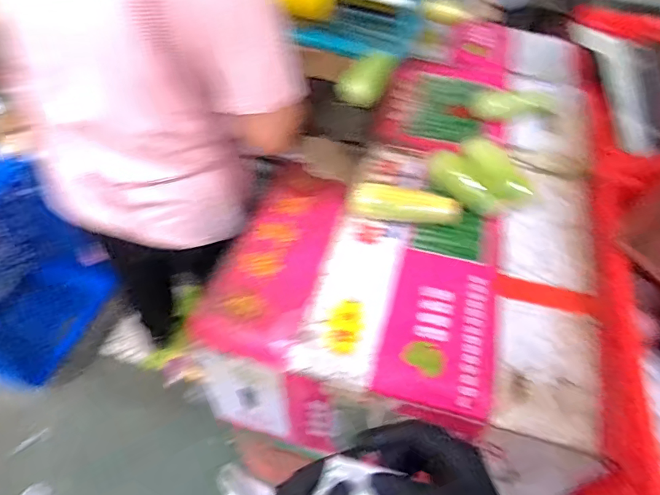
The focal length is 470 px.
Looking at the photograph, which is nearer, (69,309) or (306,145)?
(306,145)

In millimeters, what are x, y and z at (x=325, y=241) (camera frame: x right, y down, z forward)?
(-6, -11, 789)

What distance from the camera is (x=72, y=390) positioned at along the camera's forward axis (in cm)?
163.1

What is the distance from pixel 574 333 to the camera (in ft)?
2.191

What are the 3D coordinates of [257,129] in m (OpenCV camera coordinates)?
(-0.111, -0.185, 0.727)

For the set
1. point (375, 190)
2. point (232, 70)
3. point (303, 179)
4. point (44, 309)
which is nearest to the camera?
point (232, 70)

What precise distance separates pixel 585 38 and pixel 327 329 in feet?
2.819

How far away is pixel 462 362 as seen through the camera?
0.658m

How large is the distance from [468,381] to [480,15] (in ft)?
3.825

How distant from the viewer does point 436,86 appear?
1089mm

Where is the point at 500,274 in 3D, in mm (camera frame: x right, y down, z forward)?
(276, 42, 742)

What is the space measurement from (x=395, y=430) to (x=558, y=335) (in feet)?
1.404

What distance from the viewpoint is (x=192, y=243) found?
0.802 metres

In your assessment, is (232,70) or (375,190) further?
(375,190)

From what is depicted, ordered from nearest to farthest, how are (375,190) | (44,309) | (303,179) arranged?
(375,190) → (303,179) → (44,309)

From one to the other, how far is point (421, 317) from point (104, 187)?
1.770ft

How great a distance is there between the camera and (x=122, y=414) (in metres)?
1.701

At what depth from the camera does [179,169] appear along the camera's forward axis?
2.418 ft

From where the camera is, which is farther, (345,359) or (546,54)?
(546,54)

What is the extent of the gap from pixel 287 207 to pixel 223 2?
0.337m

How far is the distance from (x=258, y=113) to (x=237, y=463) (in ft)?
3.494

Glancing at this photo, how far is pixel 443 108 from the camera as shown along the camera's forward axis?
3.641 feet

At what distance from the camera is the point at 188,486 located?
5.667 feet
